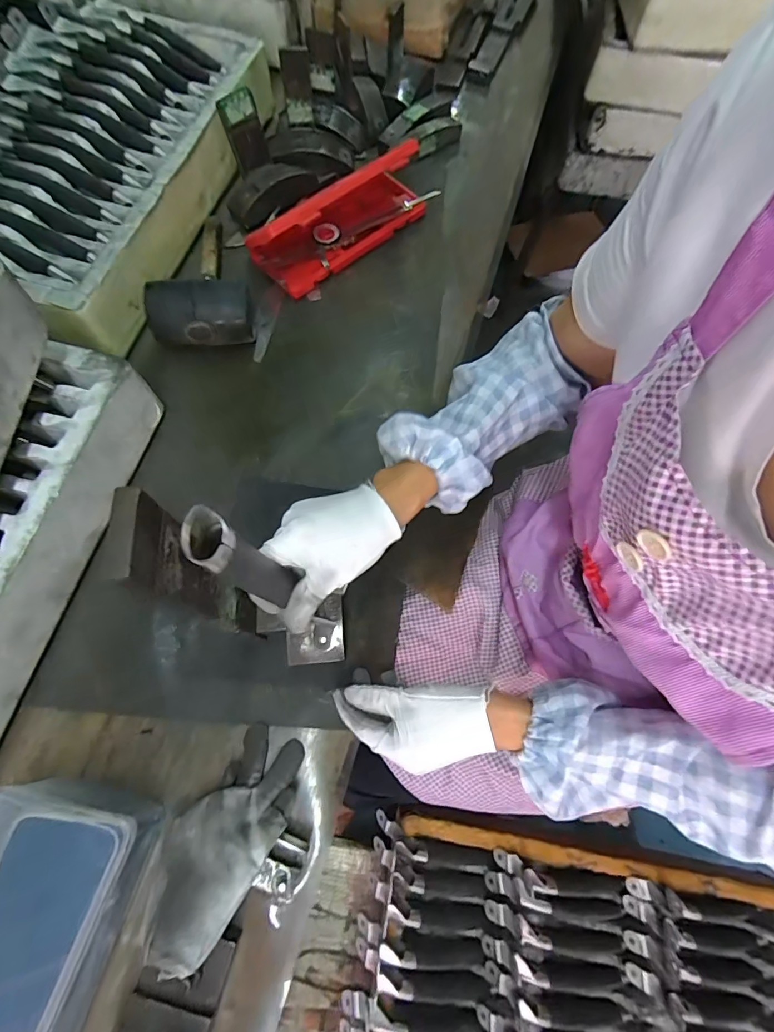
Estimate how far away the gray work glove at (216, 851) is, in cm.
34.5
